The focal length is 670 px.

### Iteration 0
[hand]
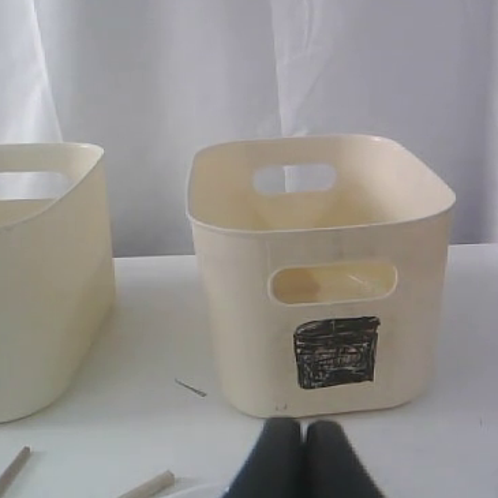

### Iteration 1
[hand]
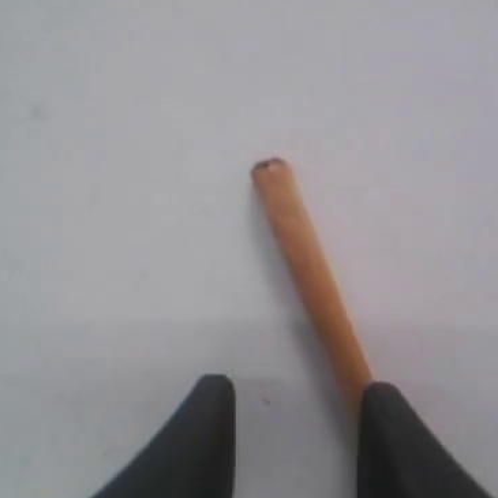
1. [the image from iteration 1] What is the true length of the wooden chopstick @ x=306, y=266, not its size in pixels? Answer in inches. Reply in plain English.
From one end to the other, the wooden chopstick @ x=306, y=266 is roughly 2.0 in.
